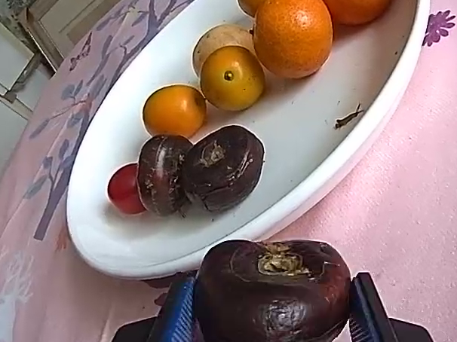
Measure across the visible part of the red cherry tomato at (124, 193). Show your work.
Real size ≈ 2.7 cm
Opposite edges: (120, 168), (129, 215)
Apparent size = √((129 − 120)² + (215 − 168)²) = 48 px
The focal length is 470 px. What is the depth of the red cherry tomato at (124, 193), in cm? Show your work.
Depth = focal length × real size / apparent size = 470 × 2.7 / 48 = 26.4 cm
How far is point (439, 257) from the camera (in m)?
0.154
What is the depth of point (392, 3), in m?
0.230
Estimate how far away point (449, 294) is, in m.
0.143
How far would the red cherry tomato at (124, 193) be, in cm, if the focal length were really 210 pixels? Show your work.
Depth = focal length × real size / apparent size = 210 × 2.7 / 48 = 11.8 cm
